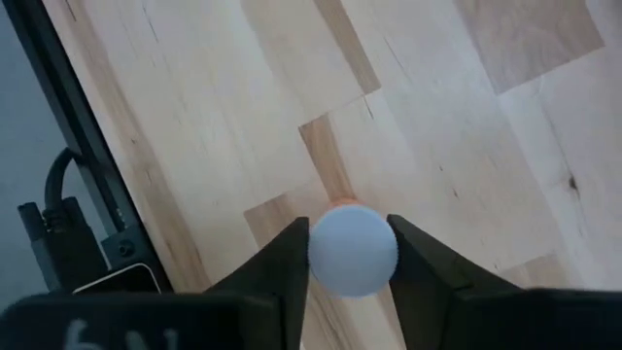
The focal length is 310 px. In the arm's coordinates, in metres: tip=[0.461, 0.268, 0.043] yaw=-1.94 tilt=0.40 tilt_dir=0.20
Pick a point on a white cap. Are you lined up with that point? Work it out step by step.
White cap: at (352, 250)
Going straight down, the gripper lands at: (342, 230)
Offset right in the image ≈ 0.006 m
Offset up in the image ≈ -0.001 m
Image right, in the arm's axes = (cos(yaw), sin(yaw)) = (cos(-1.94), sin(-1.94)) = (-0.361, -0.933)
Image up, in the arm's axes = (-sin(yaw), cos(yaw)) = (0.933, -0.361)
Move = offset right × image right + offset up × image up = 0.006 × (-0.361, -0.933) + (-0.001) × (0.933, -0.361) = (-0.003, -0.005) m
Target = tip + move = (0.461, 0.268) + (-0.003, -0.005) = (0.458, 0.263) m
Distance to move = √((-0.003)² + (-0.005)²) = 0.006 m
Lined up (within 0.02 m)? 0.006 < 0.02, so yes
